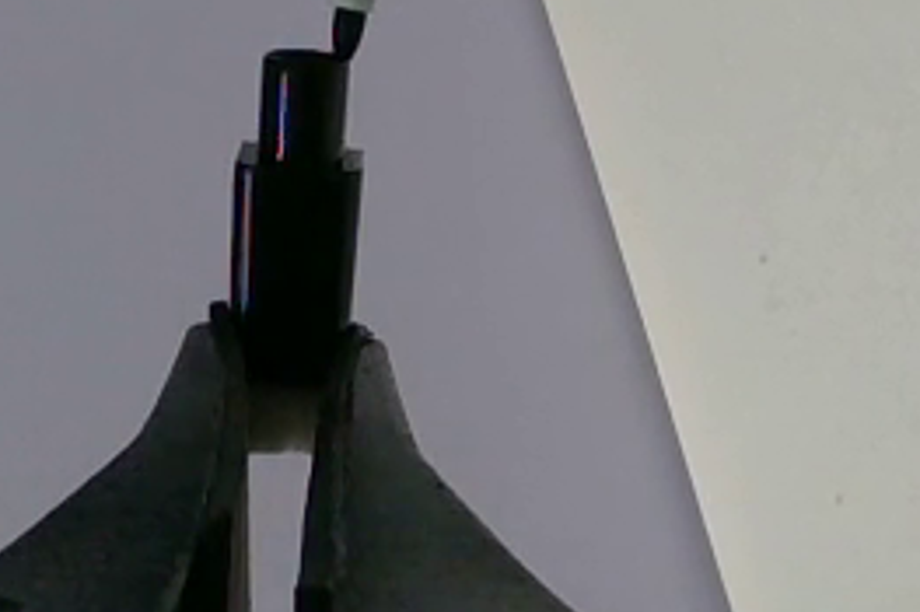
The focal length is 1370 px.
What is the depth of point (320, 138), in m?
0.138
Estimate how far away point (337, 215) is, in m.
0.139
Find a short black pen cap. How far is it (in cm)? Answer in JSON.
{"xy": [299, 215], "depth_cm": 13.9}
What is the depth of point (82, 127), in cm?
71.2
